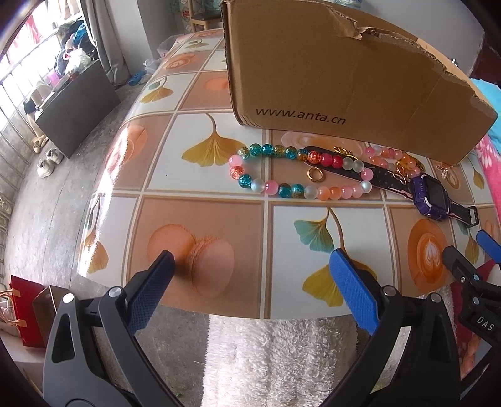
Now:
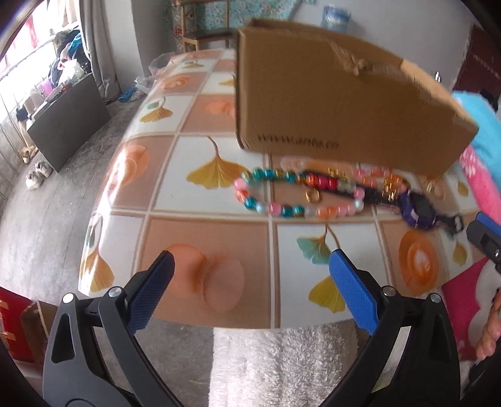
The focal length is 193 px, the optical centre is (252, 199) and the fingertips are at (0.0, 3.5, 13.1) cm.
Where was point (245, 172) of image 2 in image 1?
[242, 148]
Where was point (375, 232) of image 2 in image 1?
[383, 218]
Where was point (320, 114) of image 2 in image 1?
[322, 86]
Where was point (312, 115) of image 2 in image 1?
[313, 87]
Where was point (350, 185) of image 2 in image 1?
[357, 164]
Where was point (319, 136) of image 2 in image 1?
[323, 111]
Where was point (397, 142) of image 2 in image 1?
[410, 121]
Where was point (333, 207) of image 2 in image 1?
[336, 187]
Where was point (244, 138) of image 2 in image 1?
[241, 112]
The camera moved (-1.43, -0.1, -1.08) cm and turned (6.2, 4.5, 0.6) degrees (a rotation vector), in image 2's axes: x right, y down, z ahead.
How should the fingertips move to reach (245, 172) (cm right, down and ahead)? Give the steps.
Match in image 1: (242, 148)
Lens distortion: small
Corrected for the turn = (242, 148) rotated by (-6.2, -4.5, -0.6) degrees = (227, 170)
Disparity in x = 227 − 245 = -18 px
Pixels from centre = 227 − 252 = -25 px
Depth = (focal length × move right − pixels from centre × move ahead) ÷ disparity = (193 × (-1.43) − (-25) × (-1.08)) ÷ (-18) = (-275.99 − 27) ÷ (-18) = -302.99 ÷ (-18) = 16.8 cm
Right of the camera = (x − centre x) × depth ÷ focal length = (245 − 252) × 16.8 ÷ 193 = -0.6 cm
Down from the camera = (y − centre y) × depth ÷ focal length = (172 − 199) × 16.8 ÷ 193 = -2.4 cm
From the fingertips = (right, down, depth) − fingertips = (-0.6, -2.4, 16.8) − (0.0, 3.5, 13.1) = (-0.6, -5.9, 3.7) cm
Between the fingers? no
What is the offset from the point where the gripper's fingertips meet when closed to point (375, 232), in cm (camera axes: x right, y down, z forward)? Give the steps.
Match in image 1: (383, 218)
Lens distortion: large, but it mostly cancels out here
Corrected for the turn = (383, 218) rotated by (-6.2, -4.5, -0.6) degrees = (364, 237)
Disparity in x = 364 − 375 = -11 px
Pixels from centre = 364 − 252 = 112 px
Depth = (focal length × move right − pixels from centre × move ahead) ÷ disparity = (193 × (-1.43) − 112 × (-1.08)) ÷ (-11) = (-275.99 − (-120.96)) ÷ (-11) = -155.03 ÷ (-11) = 14.1 cm
Right of the camera ≈ 10.8 cm
Down from the camera ≈ 2.9 cm
From the fingertips = (right, down, depth) − fingertips = (10.8, 2.9, 14.1) − (0.0, 3.5, 13.1) = (10.8, -0.6, 1.0) cm
Between the fingers? no
